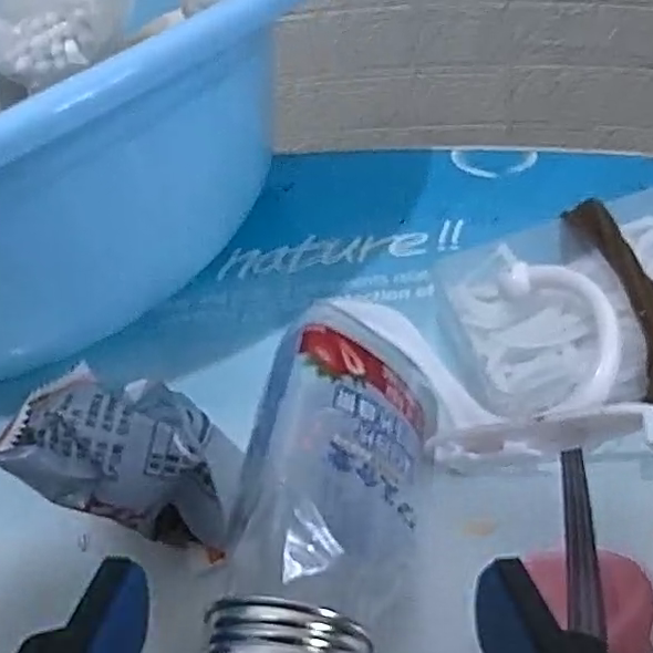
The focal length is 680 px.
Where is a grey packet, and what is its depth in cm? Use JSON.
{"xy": [138, 457], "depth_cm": 13.6}
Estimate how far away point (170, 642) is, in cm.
14.2
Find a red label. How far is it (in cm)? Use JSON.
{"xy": [329, 348], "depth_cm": 14.1}
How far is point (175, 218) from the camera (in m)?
0.182
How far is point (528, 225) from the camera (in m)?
0.220
